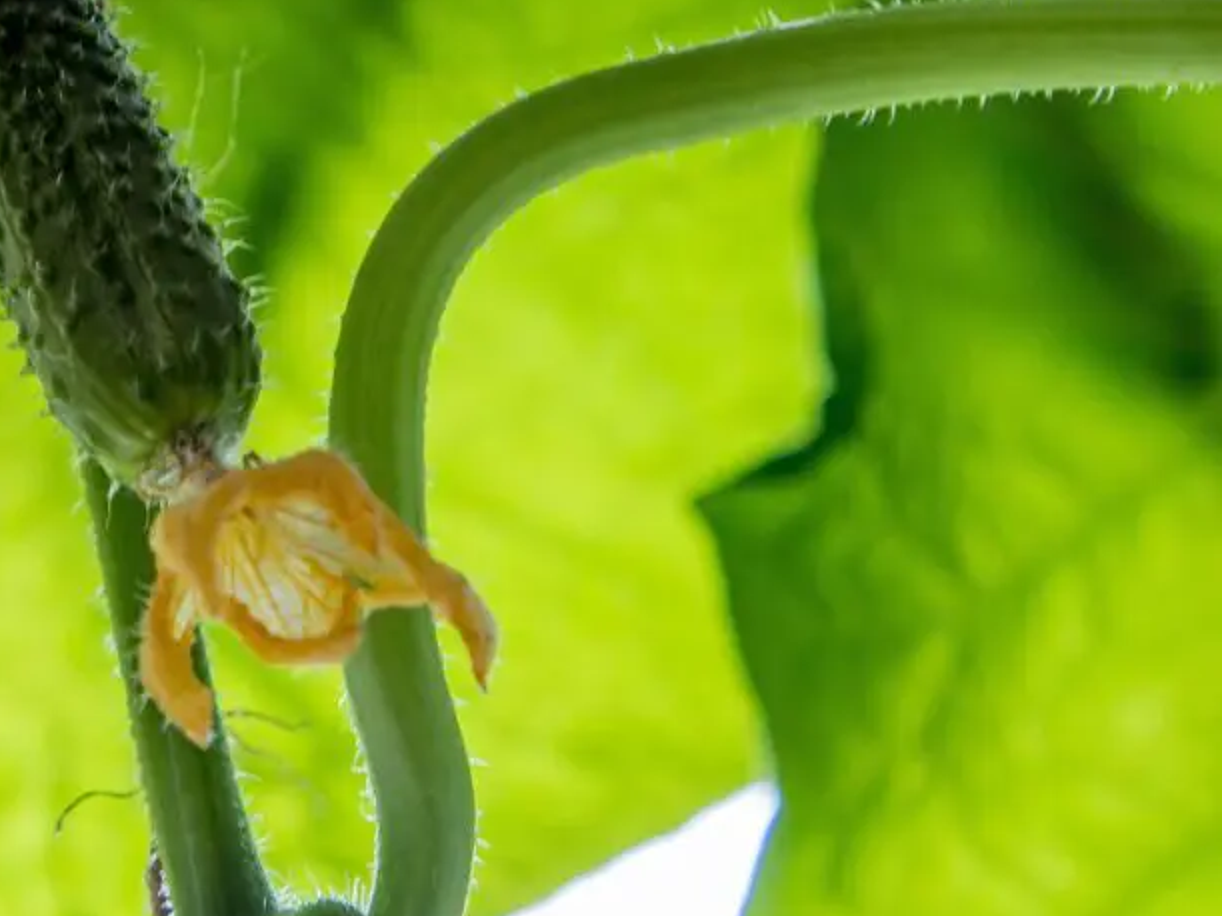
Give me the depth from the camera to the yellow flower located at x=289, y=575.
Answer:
11.5 inches, roughly.
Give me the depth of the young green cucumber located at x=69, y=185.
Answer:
12.1 inches, roughly.
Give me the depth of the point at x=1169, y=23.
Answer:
12.5 inches, roughly.
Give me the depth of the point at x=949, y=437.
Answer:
17.5 inches, roughly.
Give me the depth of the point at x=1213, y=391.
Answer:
17.2 inches, roughly.
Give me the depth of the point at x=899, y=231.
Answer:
17.4 inches, roughly.
